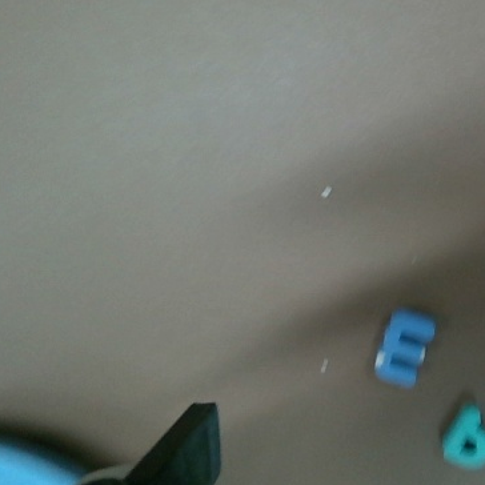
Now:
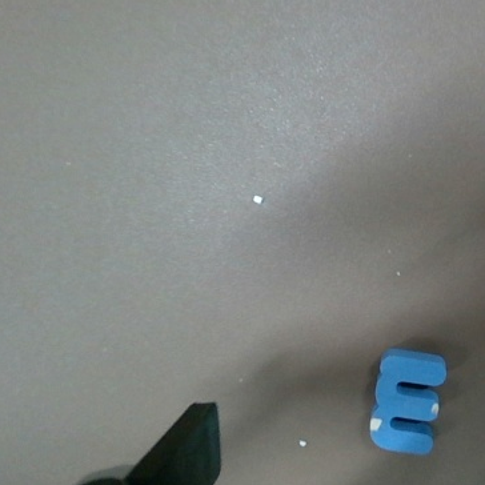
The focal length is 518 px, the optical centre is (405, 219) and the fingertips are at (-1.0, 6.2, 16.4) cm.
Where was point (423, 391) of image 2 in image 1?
[416, 343]
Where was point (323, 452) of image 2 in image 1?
[337, 377]
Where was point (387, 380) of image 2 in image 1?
[393, 331]
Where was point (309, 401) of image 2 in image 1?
[335, 340]
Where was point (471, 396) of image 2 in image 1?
[446, 351]
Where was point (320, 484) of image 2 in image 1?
[331, 399]
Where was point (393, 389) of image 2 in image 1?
[396, 339]
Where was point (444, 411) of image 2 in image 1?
[427, 359]
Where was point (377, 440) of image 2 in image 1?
[378, 373]
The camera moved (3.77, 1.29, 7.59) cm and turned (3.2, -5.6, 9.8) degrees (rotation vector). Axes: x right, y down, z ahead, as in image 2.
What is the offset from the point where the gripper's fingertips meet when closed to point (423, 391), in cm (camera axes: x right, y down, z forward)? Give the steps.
Same point in image 1: (416, 343)
Lens distortion: small
Without the rotation = (416, 343) rotated by (-3.2, 5.6, -9.8) degrees = (491, 367)
Parallax in x = 491 - 423 = 68 px
Pixels from centre = 491 - 405 = 86 px
Depth = (focal length × move right - pixels from centre × move ahead) / parallax = (518 × 3.77 - 86 × 7.59) / 68 = (1952.86 - 652.74) / 68 = 1300.12 / 68 = 19.1 cm
Right of the camera = (x - centre x) × depth / focal length = (423 - 405) × 19.1 / 518 = 0.7 cm
Down from the camera = (y - centre y) × depth / focal length = (391 - 219) × 19.1 / 518 = 6.3 cm
From the fingertips = (right, down, depth) - fingertips = (0.7, 6.3, 19.1) - (-1.0, 6.2, 16.4) = (1.7, 0.1, 2.7) cm
Would the fingertips close on that exact spot? no
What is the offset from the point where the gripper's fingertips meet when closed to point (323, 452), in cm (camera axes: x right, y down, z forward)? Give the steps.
Same point in image 1: (337, 377)
Lens distortion: small
Without the rotation = (337, 377) rotated by (-3.2, 5.6, -9.8) degrees = (418, 413)
Parallax in x = 418 - 323 = 95 px
Pixels from centre = 418 - 405 = 13 px
Depth = (focal length × move right - pixels from centre × move ahead) / parallax = (518 × 3.77 - 13 × 7.59) / 95 = (1952.86 - 98.67) / 95 = 1854.19 / 95 = 19.5 cm
Right of the camera = (x - centre x) × depth / focal length = (323 - 405) × 19.5 / 518 = -3.1 cm
Down from the camera = (y - centre y) × depth / focal length = (452 - 219) × 19.5 / 518 = 8.8 cm
From the fingertips = (right, down, depth) - fingertips = (-3.1, 8.8, 19.5) - (-1.0, 6.2, 16.4) = (-2.1, 2.6, 3.1) cm
Would the fingertips close on that exact spot? no
